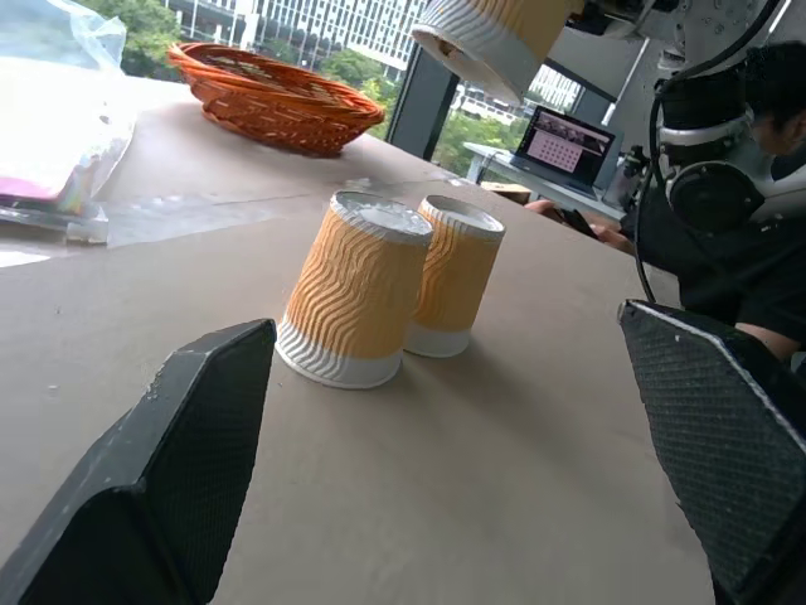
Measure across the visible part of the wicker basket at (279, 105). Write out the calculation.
True size ≈ 21.5 cm
Opposite edges: (182, 74), (365, 132)
Apparent size = √((365 - 182)² + (132 - 74)²) = 192 px
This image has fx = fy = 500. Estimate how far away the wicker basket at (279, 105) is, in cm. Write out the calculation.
Depth = focal length × true size / apparent size = 500 × 21.5 / 192 = 56.0 cm
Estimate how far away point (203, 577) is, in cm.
6.7
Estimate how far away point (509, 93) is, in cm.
27.9
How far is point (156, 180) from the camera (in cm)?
38.8
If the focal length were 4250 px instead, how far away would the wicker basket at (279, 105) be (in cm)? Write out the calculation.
Depth = focal length × true size / apparent size = 4250 × 21.5 / 192 = 475.9 cm
